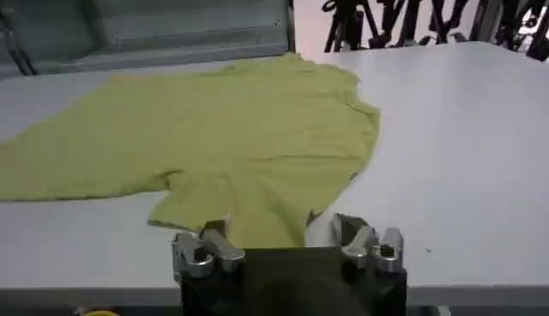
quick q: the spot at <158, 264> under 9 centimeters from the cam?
no
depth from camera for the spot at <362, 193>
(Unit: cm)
about 25.5 centimeters
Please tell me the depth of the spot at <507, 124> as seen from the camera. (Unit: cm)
about 33.2 centimeters
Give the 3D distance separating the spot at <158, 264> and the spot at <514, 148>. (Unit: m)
about 0.355 meters
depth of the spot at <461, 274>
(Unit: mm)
about 183 millimeters
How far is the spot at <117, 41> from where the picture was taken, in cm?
about 138.9 centimeters
